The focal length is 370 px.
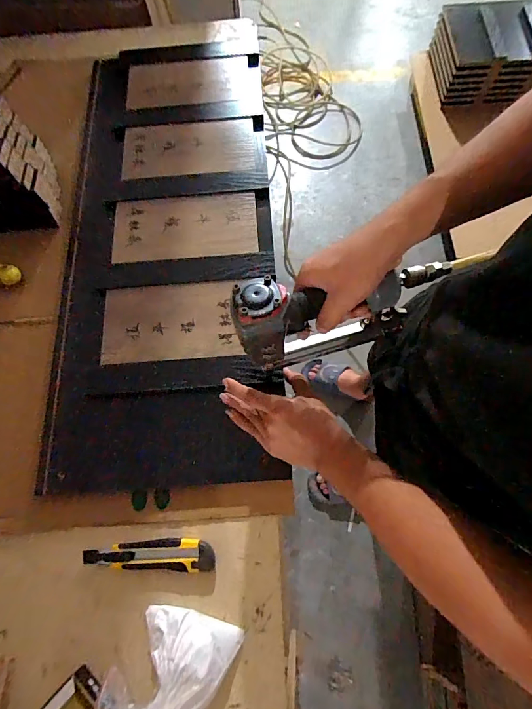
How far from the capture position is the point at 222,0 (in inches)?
50.13

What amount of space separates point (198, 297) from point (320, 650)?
1175 millimetres

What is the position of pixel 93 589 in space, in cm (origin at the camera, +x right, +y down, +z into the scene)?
(-23.0, 31.3, 49.9)

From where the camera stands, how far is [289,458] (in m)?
0.51

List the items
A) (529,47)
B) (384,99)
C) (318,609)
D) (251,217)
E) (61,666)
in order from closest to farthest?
(61,666) → (251,217) → (318,609) → (529,47) → (384,99)

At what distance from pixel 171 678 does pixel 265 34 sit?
2.63 m

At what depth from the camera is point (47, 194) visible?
650mm

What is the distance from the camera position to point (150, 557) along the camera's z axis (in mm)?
503

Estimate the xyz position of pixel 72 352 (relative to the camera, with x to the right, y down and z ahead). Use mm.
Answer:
(-305, -3, 589)

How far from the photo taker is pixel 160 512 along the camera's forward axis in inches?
20.84

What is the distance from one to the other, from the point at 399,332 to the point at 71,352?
0.50m

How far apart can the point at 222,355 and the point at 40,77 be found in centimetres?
81.2

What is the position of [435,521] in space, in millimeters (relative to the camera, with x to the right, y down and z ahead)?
(156, 154, 343)

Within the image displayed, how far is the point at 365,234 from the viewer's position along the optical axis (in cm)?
39.3

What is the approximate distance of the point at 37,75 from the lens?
2.745ft

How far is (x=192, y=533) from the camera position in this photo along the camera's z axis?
1.691 feet

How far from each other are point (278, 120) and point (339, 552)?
1890 mm

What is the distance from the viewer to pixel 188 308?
23.66 inches

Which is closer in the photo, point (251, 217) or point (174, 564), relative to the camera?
point (174, 564)

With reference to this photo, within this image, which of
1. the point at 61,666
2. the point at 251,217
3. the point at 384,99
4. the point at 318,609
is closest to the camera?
the point at 61,666

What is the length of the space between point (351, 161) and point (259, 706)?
1872 millimetres

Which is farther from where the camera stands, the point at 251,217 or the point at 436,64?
the point at 436,64

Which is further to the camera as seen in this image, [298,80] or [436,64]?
[298,80]
